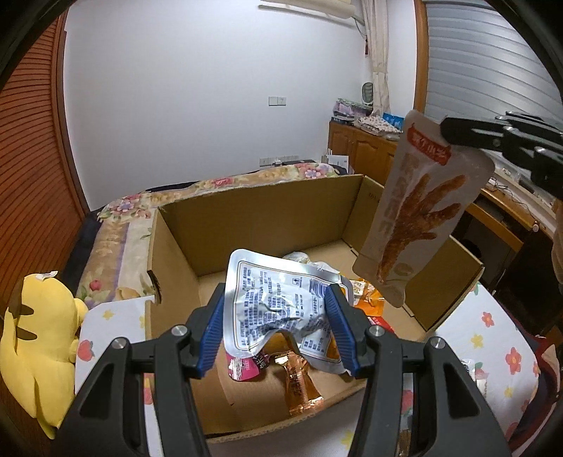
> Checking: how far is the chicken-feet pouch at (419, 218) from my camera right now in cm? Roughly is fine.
13
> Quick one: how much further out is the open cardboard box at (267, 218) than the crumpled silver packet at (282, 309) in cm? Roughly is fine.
19
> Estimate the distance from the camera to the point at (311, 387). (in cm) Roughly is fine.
16
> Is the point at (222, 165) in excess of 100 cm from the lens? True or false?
True.
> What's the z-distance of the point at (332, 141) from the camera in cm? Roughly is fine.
204
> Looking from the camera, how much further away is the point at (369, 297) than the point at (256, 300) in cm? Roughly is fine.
16
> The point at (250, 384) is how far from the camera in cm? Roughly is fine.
18
